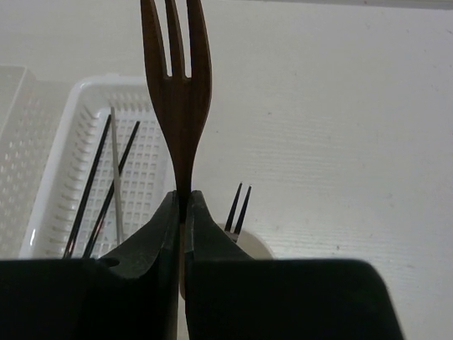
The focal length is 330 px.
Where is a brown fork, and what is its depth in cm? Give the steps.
Position in the image: (181, 97)
Opposite edges: (151, 98), (210, 94)
Apparent span = √((210 - 151)² + (98 - 94)²) = 59 px
Physical span ≈ 2.2 cm
Distance = focal length · physical span / apparent span = 330 · 2.2 / 59 = 12.3 cm
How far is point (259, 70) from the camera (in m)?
0.353
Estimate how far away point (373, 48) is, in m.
0.359
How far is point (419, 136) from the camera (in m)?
0.309
